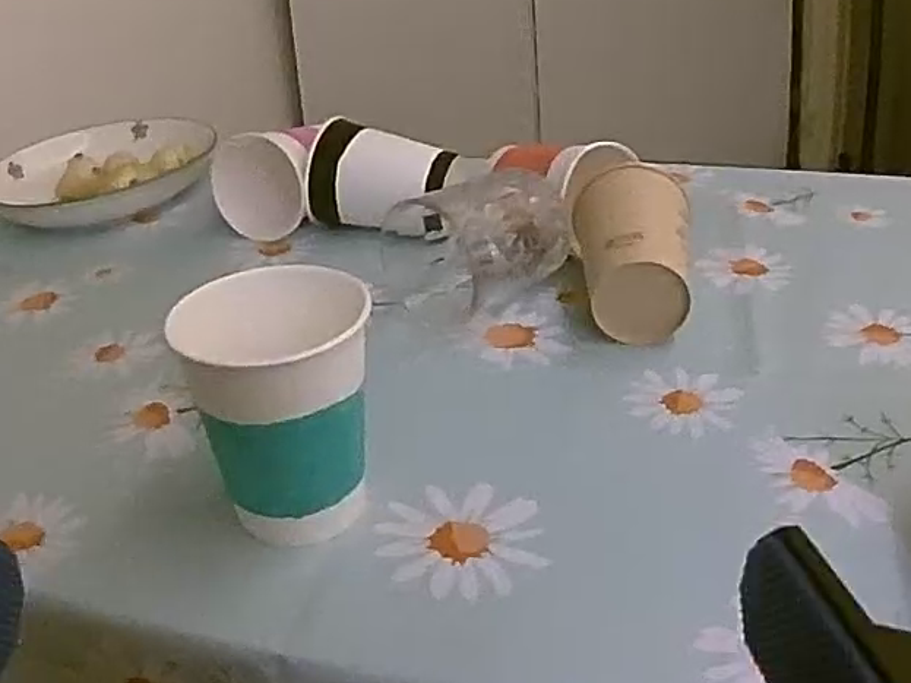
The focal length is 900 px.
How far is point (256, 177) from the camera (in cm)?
60.2
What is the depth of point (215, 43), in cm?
160.9
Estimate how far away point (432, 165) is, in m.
0.567
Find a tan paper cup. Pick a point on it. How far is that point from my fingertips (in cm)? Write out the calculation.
Where the fingertips would meet: pixel (383, 543), depth ≈ 12.9 cm
Tan paper cup: pixel (633, 211), depth ≈ 45.3 cm
Forward = object depth - fingertip depth = 45.3 - 12.9 = 32.4 cm
Right of the fingertips ≈ 13.3 cm
Down from the fingertips ≈ -8.1 cm
Distance = √(forward² + right² + down²) = √(32.4² + 13.3² + (-8.1)²) = 35.9 cm
